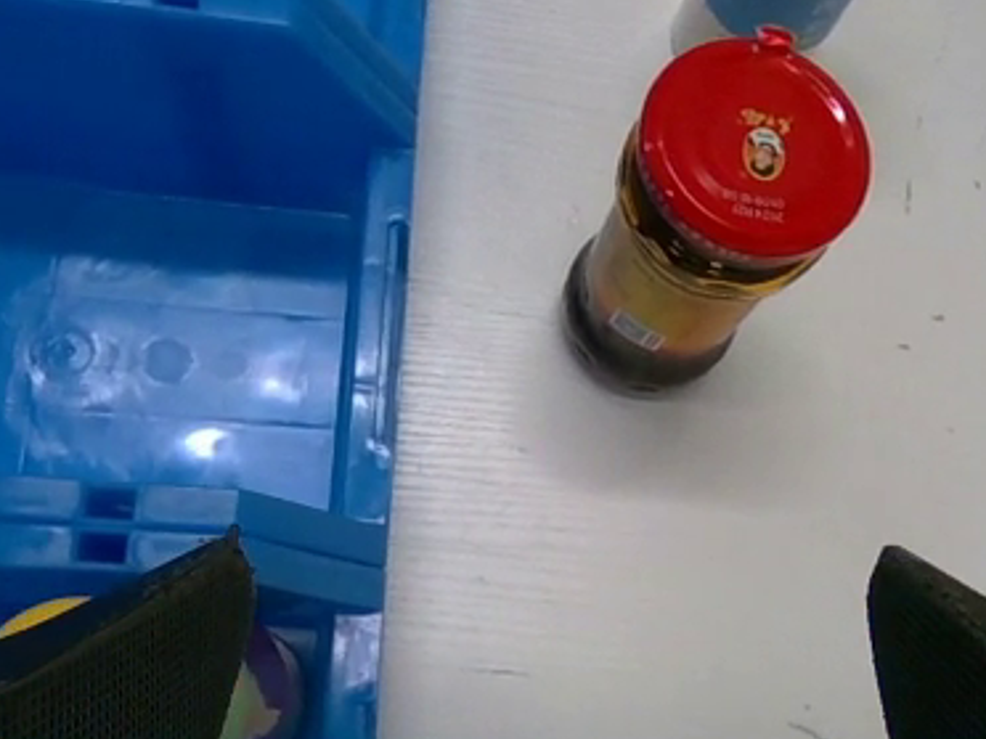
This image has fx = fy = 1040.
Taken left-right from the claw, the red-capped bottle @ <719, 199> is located 3.7 centimetres right.
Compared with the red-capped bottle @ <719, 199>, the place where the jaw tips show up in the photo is lower.
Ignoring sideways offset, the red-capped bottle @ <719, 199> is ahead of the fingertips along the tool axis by 14.4 centimetres.
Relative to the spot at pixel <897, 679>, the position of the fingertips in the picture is higher.
